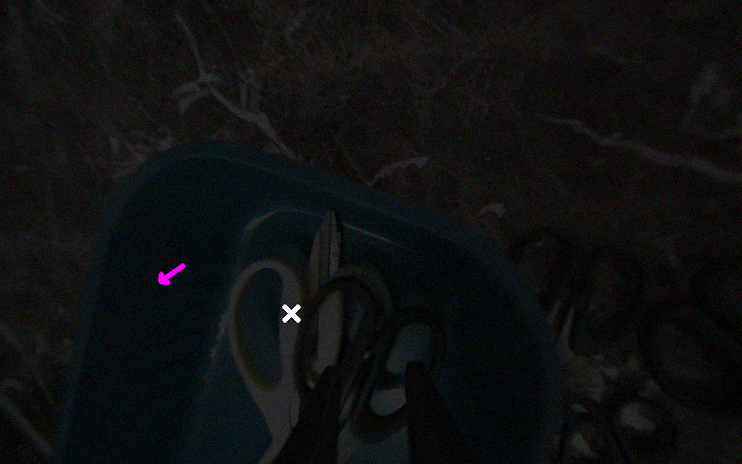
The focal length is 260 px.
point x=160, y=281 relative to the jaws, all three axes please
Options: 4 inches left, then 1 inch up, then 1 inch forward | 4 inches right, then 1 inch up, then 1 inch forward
4 inches left, then 1 inch up, then 1 inch forward

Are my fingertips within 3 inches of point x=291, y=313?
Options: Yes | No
Yes

